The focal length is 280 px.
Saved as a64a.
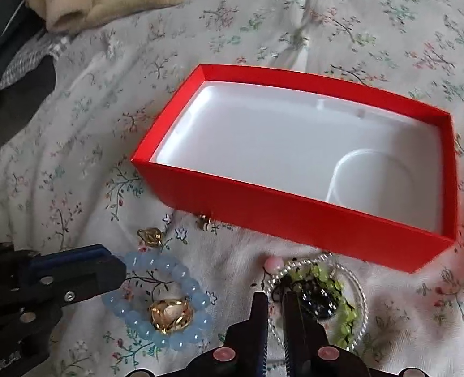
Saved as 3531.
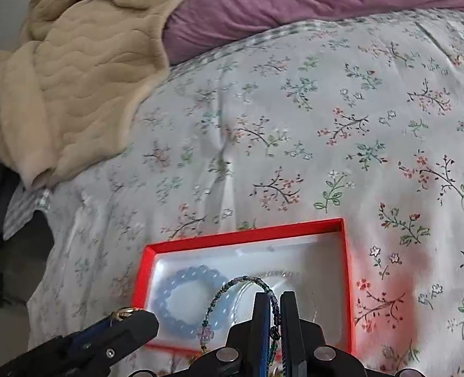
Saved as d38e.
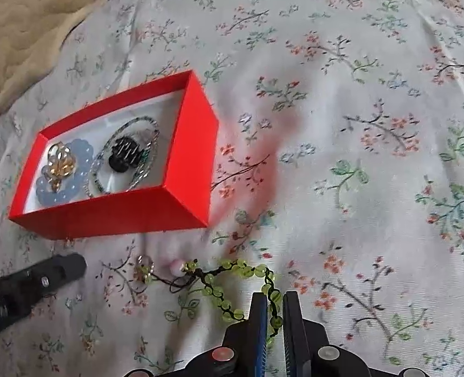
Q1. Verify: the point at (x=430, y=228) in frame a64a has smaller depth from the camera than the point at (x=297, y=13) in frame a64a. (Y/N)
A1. Y.

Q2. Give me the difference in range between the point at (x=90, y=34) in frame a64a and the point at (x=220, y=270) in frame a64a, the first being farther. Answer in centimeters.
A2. 29.7

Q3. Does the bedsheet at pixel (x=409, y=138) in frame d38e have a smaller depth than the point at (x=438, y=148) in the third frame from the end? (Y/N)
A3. N.

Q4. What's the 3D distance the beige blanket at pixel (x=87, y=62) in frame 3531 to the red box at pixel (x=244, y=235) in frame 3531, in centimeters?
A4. 68.5

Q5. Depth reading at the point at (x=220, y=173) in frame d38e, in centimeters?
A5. 19.9

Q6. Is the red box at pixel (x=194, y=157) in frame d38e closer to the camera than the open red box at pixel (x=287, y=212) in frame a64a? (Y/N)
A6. N.

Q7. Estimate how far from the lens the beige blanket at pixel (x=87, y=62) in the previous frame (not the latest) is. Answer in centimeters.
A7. 61.2

